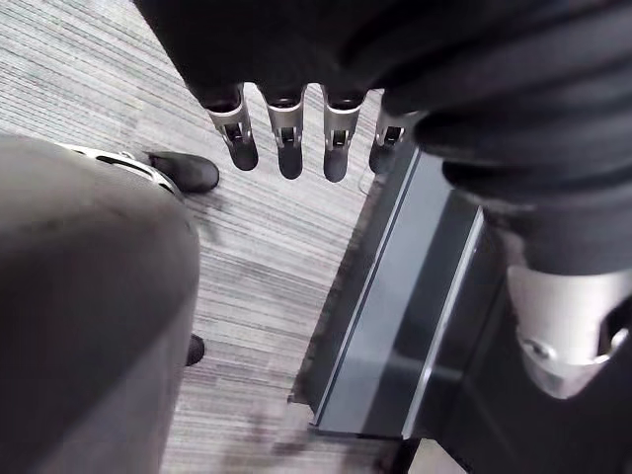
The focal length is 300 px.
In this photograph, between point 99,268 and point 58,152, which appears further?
point 58,152

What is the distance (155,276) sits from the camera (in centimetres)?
12.9

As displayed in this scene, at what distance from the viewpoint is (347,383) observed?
54.7 cm

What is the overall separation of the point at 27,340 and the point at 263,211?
0.530 m

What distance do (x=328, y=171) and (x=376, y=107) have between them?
1.815ft

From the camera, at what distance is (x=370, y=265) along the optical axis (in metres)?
0.550

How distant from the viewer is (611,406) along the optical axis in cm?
42.8

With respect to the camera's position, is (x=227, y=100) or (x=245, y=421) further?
(x=245, y=421)

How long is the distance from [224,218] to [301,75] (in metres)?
0.529

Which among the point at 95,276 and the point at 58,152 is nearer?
the point at 95,276

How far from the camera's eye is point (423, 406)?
0.628 meters

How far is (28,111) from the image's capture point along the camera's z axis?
446 millimetres

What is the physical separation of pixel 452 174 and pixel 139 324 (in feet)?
0.387

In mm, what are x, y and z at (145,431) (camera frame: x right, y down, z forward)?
(-73, 75, 122)

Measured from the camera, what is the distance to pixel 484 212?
0.075 meters

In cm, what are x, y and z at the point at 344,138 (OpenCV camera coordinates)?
(0.9, -5.2, 14.7)

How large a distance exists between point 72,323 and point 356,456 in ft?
2.807

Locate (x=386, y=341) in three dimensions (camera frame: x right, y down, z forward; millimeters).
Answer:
(115, 179, 574)

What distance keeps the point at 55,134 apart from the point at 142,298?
526 mm

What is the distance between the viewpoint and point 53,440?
0.081 metres

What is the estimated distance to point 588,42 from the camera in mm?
44

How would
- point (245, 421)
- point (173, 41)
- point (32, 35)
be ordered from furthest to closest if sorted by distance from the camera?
point (245, 421)
point (32, 35)
point (173, 41)

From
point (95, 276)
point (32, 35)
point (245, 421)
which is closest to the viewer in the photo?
point (95, 276)
